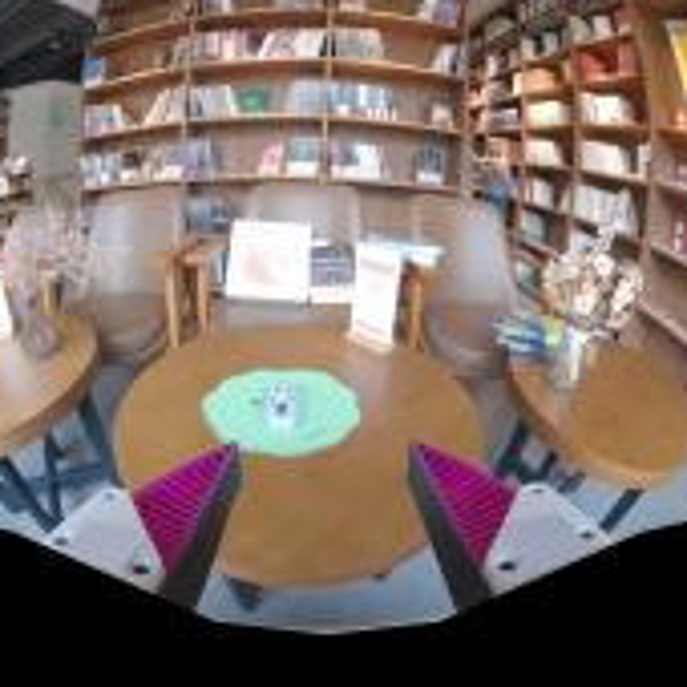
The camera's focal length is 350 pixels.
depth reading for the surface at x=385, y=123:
1.82 metres
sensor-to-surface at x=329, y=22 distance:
1.42 metres
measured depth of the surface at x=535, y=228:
2.83 metres
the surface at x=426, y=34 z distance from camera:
1.60 metres
